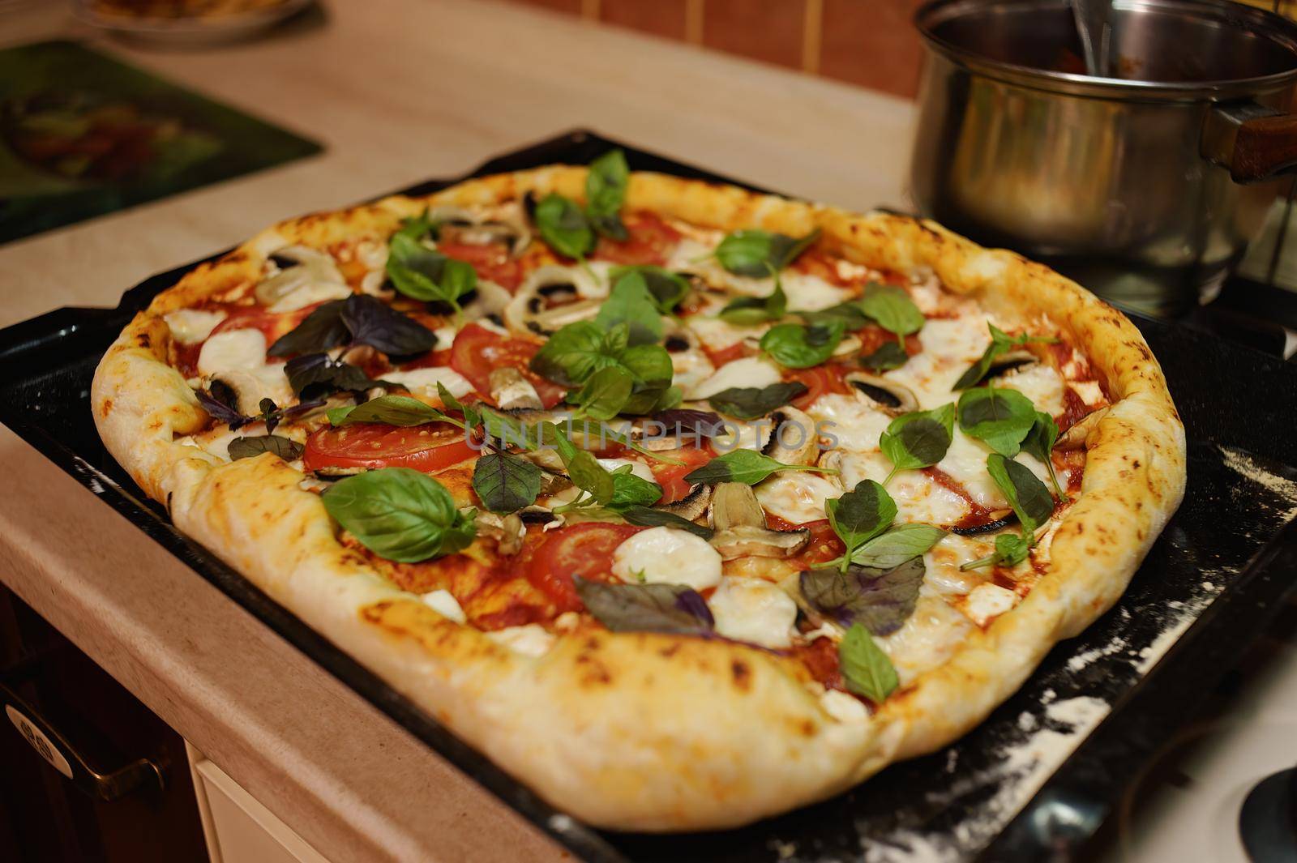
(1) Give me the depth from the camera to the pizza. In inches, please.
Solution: 23.8
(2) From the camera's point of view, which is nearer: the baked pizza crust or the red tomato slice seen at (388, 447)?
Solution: baked pizza crust
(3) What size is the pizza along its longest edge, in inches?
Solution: 13.8
